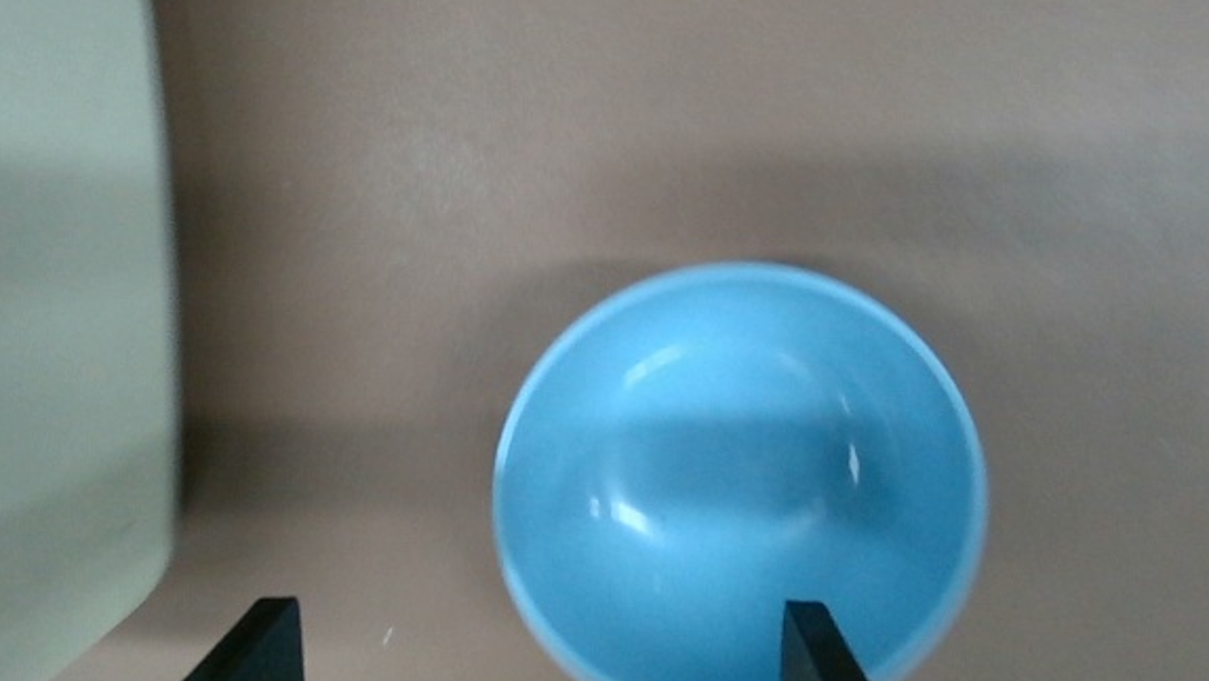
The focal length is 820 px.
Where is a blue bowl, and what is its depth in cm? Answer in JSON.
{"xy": [738, 441], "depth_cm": 26.2}
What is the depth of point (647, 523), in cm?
26.4
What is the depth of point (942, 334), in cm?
26.3
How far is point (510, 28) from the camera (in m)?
0.25
